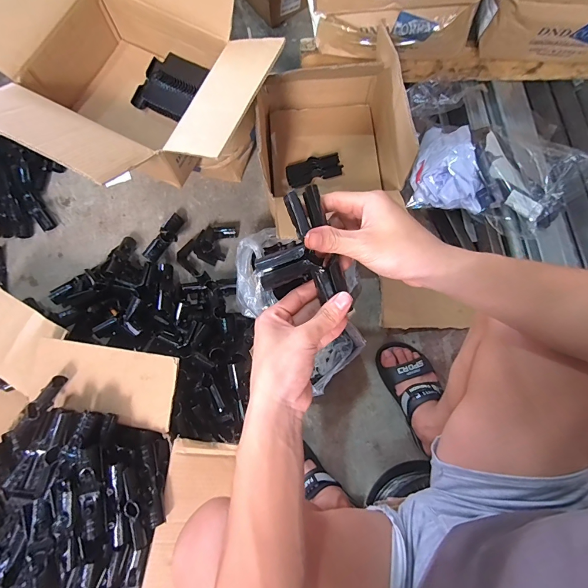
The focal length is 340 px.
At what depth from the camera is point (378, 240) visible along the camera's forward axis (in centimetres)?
30.5

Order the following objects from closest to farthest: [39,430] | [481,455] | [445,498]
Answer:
[481,455] < [445,498] < [39,430]

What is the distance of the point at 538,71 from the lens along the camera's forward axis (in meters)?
0.82

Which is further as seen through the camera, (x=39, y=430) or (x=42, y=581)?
(x=39, y=430)

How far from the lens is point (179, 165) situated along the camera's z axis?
676mm

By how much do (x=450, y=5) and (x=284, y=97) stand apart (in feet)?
1.25

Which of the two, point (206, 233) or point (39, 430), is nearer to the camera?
point (39, 430)

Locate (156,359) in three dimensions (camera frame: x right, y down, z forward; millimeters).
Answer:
(-250, 119, 616)

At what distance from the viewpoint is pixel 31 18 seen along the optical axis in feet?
2.07

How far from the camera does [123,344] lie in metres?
0.70

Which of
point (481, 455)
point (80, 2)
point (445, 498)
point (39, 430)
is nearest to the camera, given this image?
point (481, 455)

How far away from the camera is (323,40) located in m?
0.73

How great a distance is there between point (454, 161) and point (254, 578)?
77.4cm

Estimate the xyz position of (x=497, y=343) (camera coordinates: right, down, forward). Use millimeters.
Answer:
(236, 58, 392)

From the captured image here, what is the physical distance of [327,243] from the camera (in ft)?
1.02

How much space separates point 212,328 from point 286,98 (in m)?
0.60

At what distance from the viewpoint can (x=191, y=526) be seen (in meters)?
0.36

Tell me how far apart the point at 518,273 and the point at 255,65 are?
21.83 inches

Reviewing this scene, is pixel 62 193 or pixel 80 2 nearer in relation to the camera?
pixel 80 2

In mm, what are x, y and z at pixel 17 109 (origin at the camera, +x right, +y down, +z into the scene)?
(-455, -303, 556)

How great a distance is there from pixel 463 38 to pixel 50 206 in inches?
40.77

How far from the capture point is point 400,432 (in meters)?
0.74

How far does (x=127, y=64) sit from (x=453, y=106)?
0.77m
